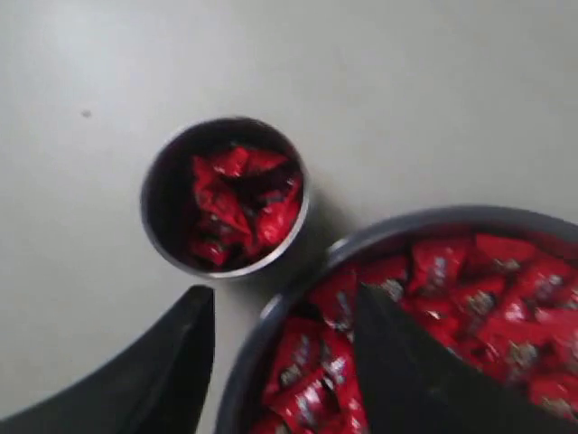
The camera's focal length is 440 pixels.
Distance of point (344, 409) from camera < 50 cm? yes
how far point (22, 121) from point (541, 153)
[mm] Somewhere around 293 mm.
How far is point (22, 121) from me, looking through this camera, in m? Point (22, 121) sits about 0.262 m away.
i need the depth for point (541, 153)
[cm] About 24.2 cm from the camera.
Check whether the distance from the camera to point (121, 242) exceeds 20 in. no
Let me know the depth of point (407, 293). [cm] Its depth is about 22.3 cm.
